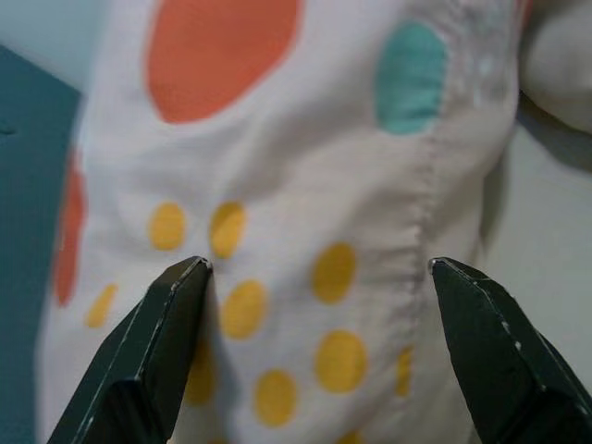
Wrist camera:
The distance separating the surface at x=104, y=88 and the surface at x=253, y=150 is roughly 3 inches.
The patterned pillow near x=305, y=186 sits 4 inches from the camera.
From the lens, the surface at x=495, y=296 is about 3 inches away.
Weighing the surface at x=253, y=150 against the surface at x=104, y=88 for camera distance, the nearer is the surface at x=253, y=150.
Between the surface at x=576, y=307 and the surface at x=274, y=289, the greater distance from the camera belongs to the surface at x=576, y=307.
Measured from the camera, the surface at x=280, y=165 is 4 inches away.
